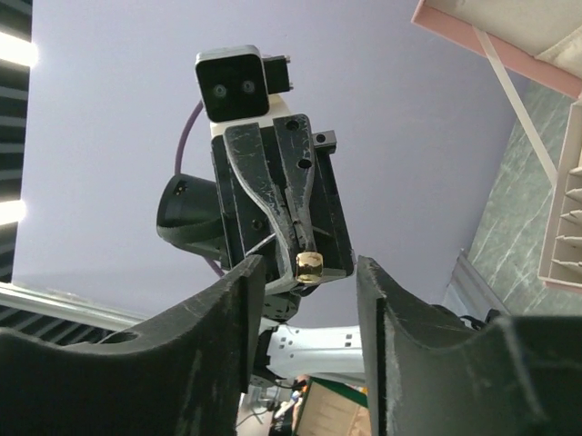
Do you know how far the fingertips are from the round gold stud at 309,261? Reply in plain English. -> The separation between the fingertips and the round gold stud at 309,261 measures 0.1 inches.
